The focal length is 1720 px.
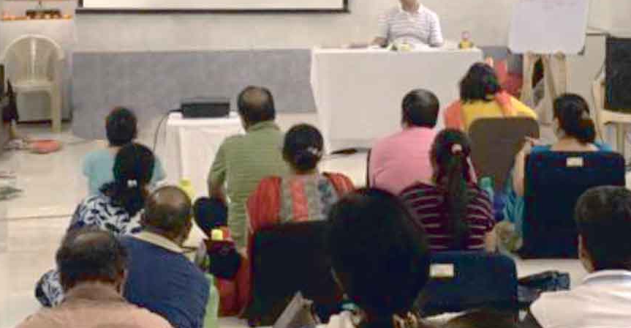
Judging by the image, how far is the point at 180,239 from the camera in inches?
219

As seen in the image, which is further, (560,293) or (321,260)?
(321,260)

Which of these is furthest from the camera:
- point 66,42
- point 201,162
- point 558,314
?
point 66,42

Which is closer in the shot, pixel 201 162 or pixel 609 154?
pixel 609 154

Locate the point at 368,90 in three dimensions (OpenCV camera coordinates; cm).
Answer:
(38, -53, 1250)

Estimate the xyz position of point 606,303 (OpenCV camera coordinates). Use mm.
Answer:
(675, 324, 3997)

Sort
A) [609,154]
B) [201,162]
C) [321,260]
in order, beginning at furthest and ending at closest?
[201,162] > [609,154] > [321,260]

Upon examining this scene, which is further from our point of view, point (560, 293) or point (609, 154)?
point (609, 154)

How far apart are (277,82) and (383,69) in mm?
1954

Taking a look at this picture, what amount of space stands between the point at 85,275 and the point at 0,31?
33.8ft

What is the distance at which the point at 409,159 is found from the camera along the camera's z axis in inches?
312

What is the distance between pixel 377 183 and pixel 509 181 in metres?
0.98

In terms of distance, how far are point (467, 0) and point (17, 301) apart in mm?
8124

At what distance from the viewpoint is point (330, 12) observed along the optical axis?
14084mm

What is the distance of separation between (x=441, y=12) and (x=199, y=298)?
31.8 feet

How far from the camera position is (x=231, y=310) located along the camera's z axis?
285 inches

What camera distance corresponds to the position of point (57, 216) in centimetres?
1002

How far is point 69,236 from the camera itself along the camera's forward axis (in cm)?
480

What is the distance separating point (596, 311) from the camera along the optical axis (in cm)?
398

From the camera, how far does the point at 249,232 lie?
678 centimetres

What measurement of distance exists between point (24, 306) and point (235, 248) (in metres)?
0.99

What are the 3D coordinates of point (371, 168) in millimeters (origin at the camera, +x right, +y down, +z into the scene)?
(262, 19, 8130)

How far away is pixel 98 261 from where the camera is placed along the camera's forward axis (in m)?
4.52
